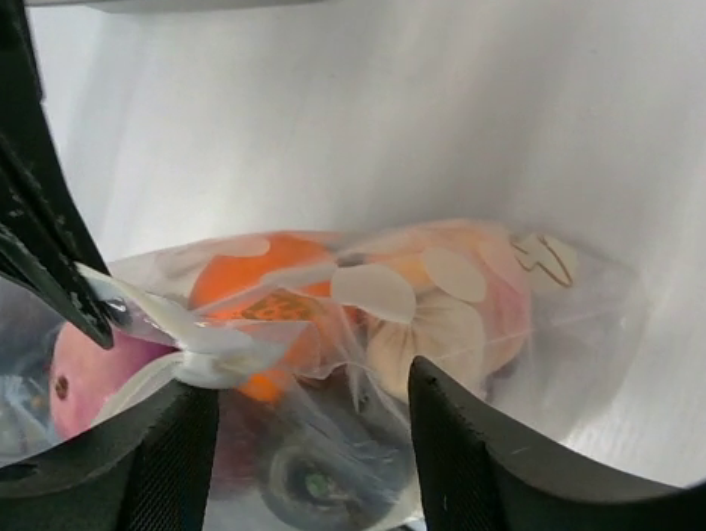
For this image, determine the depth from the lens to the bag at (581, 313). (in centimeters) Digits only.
29.7
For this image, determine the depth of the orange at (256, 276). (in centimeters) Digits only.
19.6
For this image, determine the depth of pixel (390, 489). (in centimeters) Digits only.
17.4
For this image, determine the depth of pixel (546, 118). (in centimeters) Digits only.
34.0
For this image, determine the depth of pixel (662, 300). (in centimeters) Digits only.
30.8
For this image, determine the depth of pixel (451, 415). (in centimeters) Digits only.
10.3
